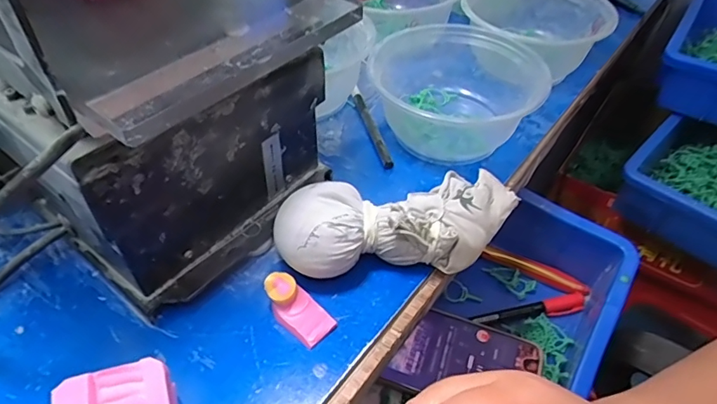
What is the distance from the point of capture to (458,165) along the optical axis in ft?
1.253

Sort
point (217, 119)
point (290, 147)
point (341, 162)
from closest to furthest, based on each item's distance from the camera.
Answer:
point (217, 119) → point (290, 147) → point (341, 162)

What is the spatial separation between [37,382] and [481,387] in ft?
0.762

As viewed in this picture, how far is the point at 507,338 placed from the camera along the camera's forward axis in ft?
1.372

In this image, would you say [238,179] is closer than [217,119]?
No

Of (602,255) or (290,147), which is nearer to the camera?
(290,147)

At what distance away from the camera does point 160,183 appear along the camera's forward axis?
243 mm

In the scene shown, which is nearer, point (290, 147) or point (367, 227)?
point (367, 227)

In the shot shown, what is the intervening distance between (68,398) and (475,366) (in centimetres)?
30.1

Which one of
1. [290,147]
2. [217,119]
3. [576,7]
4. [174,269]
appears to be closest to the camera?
[217,119]

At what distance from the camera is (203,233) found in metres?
0.295

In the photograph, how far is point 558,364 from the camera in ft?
1.333

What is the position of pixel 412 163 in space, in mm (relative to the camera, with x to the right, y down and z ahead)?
(43, -30, 388)

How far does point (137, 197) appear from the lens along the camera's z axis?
235 mm

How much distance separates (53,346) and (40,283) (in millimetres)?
49

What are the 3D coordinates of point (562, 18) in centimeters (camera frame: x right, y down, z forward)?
(20.5, -18.4, 49.0)

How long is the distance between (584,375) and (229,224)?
0.272 meters

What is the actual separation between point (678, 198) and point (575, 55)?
0.226m

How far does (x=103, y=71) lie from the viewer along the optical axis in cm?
19.6

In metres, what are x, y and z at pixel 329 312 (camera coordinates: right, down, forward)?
(-0.017, 0.067, 0.296)

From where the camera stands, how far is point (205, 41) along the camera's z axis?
216 mm

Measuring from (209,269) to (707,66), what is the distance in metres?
0.594

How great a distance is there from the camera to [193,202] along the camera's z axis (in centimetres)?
27.6
